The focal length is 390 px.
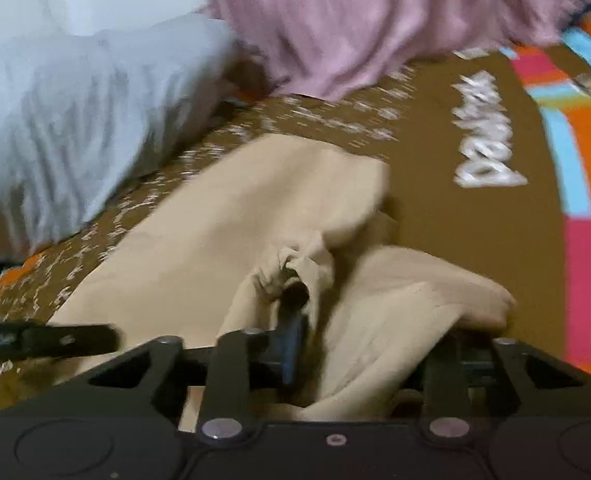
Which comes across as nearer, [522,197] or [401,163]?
[522,197]

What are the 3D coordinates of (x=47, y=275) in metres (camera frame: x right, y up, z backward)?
(-0.428, -0.064, -0.566)

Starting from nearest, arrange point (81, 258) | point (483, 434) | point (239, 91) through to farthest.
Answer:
point (483, 434) < point (81, 258) < point (239, 91)

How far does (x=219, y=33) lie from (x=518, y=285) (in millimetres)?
981

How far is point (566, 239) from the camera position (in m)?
0.24

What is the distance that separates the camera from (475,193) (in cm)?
34.6

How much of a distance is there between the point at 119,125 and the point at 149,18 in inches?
34.31

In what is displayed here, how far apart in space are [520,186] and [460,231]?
0.09m

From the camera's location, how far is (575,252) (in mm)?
226

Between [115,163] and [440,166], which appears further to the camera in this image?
[115,163]

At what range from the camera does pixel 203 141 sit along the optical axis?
882mm

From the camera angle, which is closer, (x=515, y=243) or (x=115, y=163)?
(x=515, y=243)

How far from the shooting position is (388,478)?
45mm

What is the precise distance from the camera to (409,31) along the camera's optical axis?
81.4 cm

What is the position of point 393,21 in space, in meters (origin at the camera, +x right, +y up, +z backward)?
(0.226, 0.529, -0.811)

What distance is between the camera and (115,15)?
1.33 metres

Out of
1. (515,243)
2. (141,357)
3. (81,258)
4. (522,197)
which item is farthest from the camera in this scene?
(81,258)

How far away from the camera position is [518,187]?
324 mm

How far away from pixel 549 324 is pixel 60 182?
2.611ft

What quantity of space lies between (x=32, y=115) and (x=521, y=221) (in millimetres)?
832

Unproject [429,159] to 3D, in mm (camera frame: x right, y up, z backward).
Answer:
(158, 96, -433)

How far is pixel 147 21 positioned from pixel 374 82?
1.08 metres

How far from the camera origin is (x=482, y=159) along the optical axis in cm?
39.0
